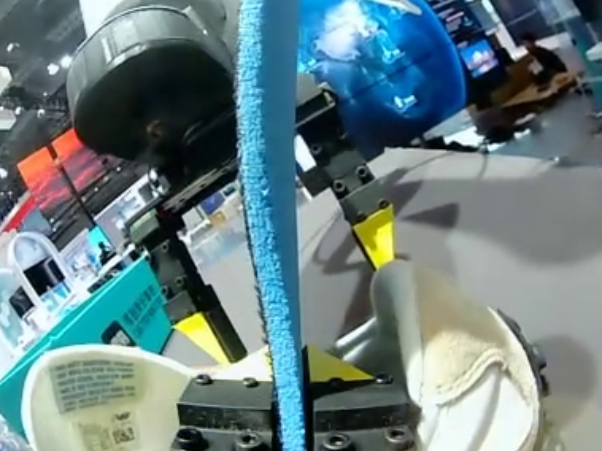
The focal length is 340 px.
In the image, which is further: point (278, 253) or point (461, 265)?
point (461, 265)

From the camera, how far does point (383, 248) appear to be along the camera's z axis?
5.59 inches

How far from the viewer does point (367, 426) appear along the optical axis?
0.071 meters

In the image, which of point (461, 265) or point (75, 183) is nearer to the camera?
point (461, 265)

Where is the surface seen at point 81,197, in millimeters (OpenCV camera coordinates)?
(-4423, -554, 5742)

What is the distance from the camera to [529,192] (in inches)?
11.24

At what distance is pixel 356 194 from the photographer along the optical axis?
0.475 ft

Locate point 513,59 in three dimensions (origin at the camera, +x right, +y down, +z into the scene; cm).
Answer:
(244.7, -191.8, 296.4)

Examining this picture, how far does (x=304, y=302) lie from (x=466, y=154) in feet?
1.154

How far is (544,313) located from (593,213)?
0.364ft

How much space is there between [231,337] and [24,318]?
5.926 metres

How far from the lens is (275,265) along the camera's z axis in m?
0.067

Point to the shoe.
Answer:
[470, 400]

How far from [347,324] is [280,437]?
233 mm

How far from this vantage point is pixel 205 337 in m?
0.161

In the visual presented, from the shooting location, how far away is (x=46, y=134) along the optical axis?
5397 mm

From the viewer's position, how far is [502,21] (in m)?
3.334

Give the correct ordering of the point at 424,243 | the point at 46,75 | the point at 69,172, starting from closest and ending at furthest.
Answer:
1. the point at 424,243
2. the point at 46,75
3. the point at 69,172
